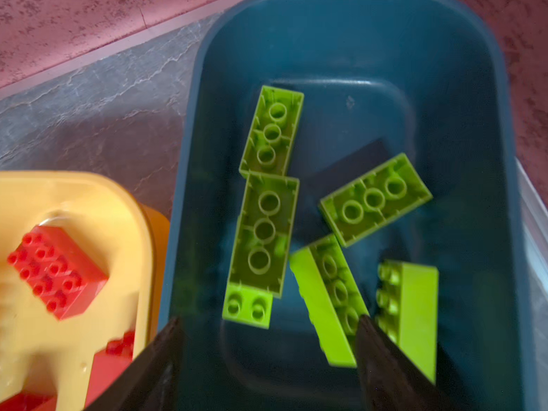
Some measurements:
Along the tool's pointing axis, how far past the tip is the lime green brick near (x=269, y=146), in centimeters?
10.4

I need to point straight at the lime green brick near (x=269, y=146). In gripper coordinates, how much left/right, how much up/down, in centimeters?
right: 0.4, then up: 4.2

